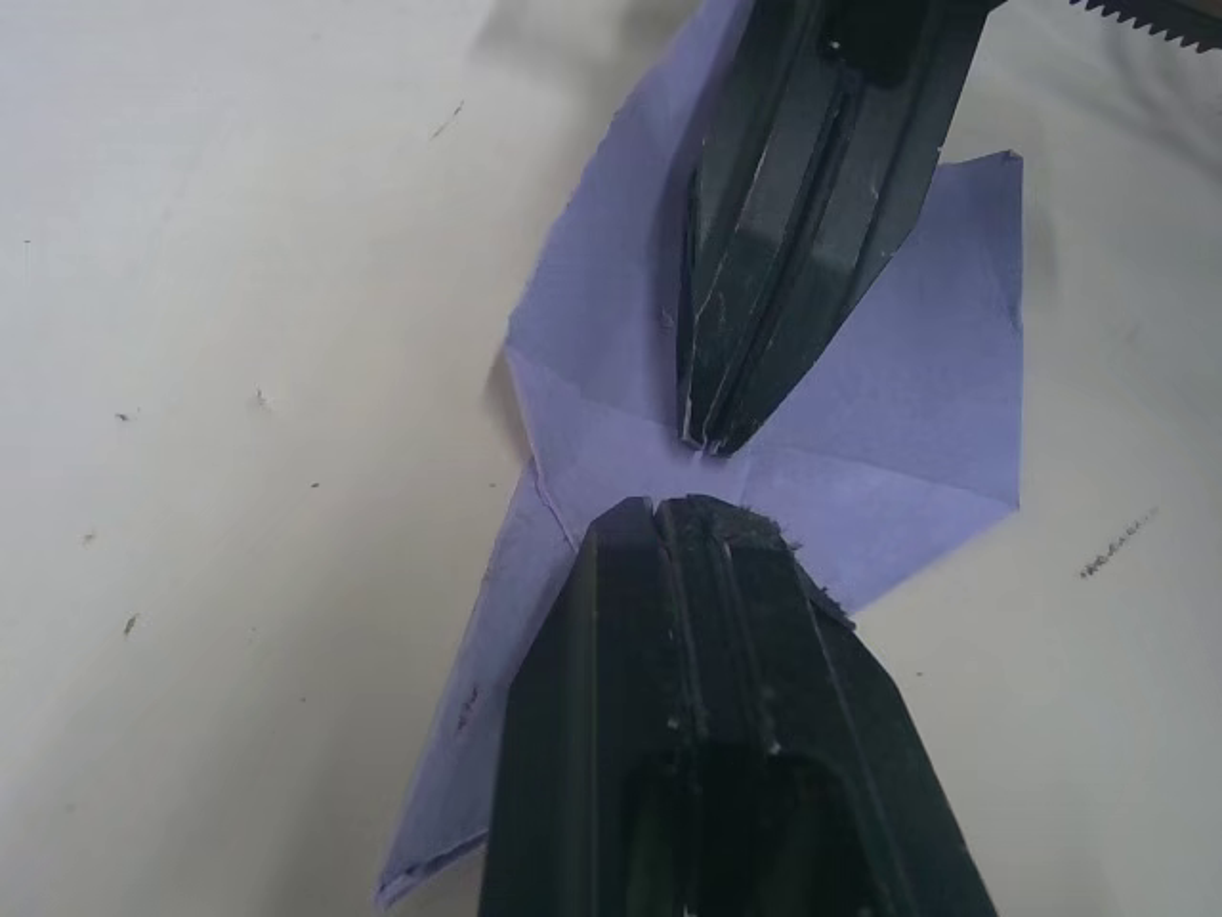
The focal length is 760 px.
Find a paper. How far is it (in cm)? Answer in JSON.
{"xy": [884, 463], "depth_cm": 11.1}
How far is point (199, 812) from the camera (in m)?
0.081
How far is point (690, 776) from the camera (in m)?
0.056
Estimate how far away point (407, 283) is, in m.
0.112
